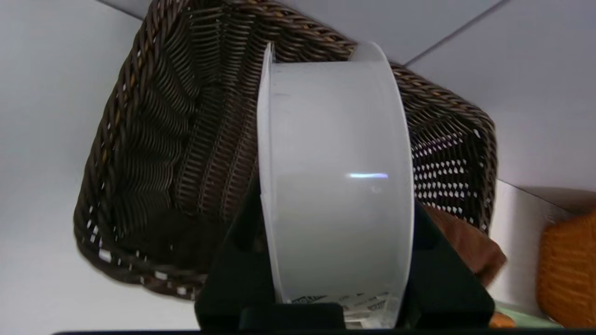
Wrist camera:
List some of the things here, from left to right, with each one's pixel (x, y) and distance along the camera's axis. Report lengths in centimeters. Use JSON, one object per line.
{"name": "dark brown wicker basket", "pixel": [173, 150], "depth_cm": 25.7}
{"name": "orange wicker basket", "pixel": [566, 278], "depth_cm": 37.3}

